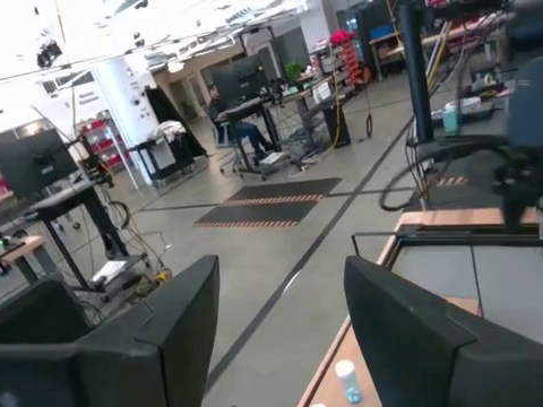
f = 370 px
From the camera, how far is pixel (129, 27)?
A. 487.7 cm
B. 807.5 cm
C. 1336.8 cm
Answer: A.
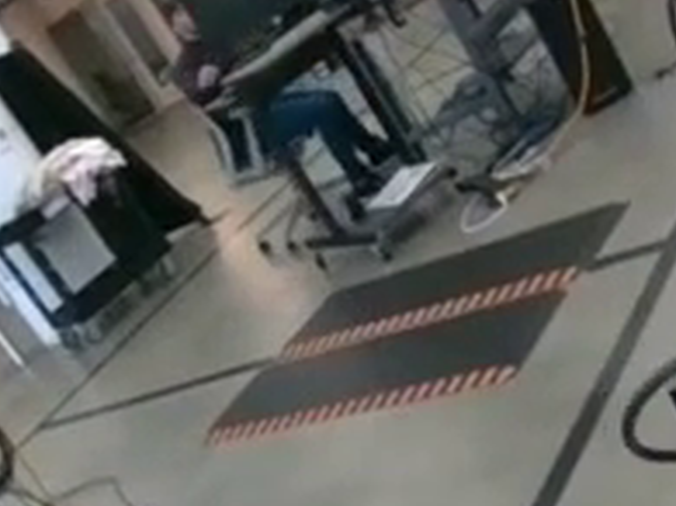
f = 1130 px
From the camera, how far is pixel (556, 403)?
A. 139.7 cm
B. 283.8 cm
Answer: B.
